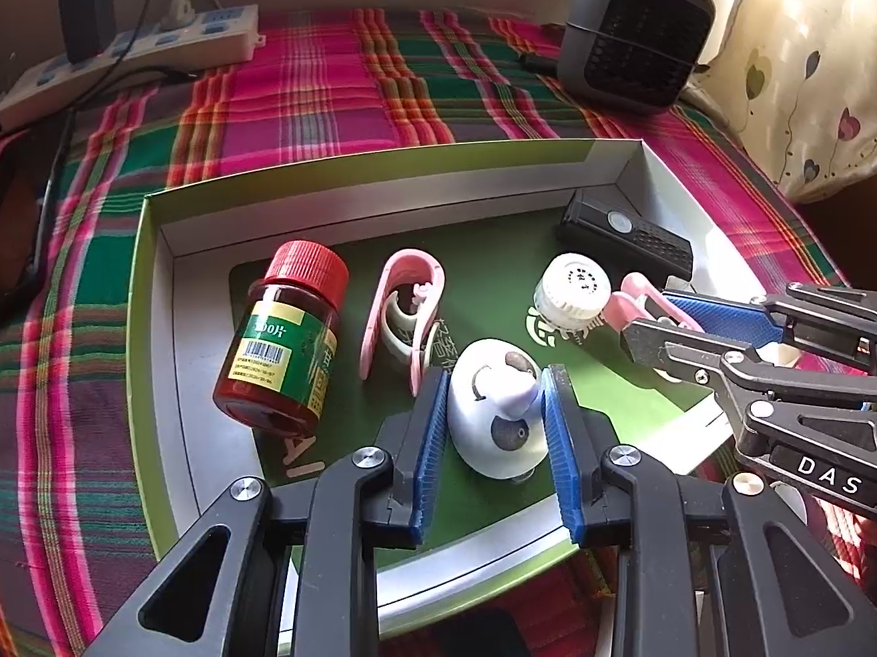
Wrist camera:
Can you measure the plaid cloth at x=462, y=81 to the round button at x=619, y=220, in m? Roughly 0.157 m
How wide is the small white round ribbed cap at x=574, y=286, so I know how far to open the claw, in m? Roughly 0.026 m
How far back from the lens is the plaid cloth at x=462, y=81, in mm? Roughly 262 mm
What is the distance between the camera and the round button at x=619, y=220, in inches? Roughly 7.0 in
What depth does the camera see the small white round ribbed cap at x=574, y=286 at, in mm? Roughly 152 mm
